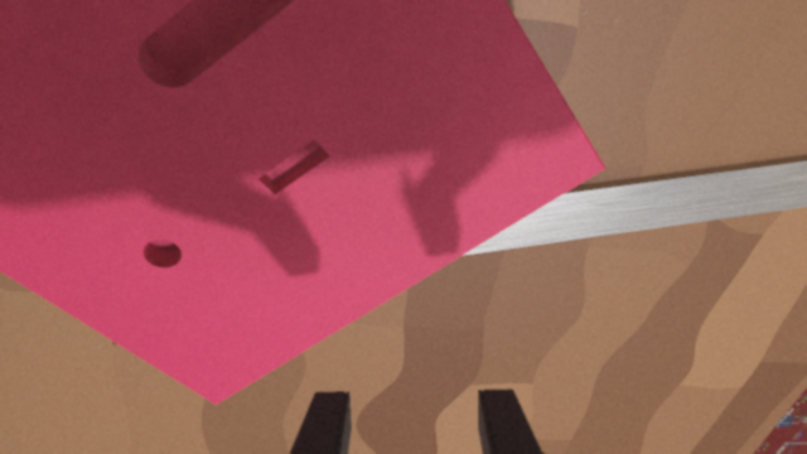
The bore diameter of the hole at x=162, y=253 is 0.9 cm.
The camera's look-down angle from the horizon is 51°.
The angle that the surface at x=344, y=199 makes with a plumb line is 90°.
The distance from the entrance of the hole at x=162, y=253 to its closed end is 0.6 cm.
